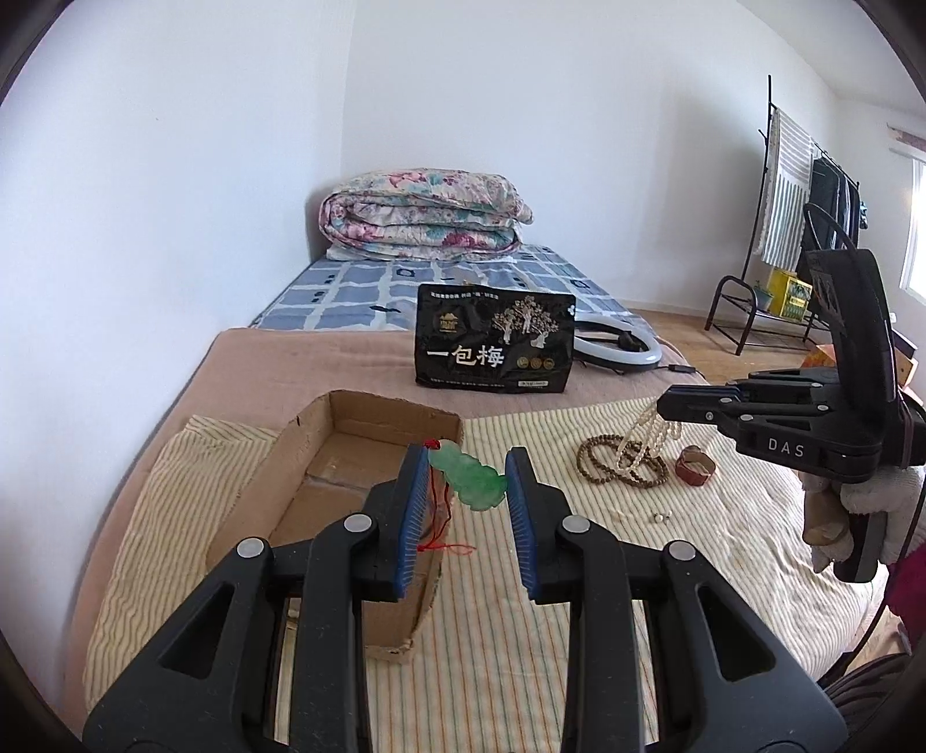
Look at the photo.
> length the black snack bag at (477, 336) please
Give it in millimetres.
I'd put the black snack bag at (477, 336) at 232 mm.
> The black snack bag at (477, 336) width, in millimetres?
Approximately 149 mm.
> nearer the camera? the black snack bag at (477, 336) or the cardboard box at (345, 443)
The cardboard box.
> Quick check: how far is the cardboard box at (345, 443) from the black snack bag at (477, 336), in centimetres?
approx 23.9 cm
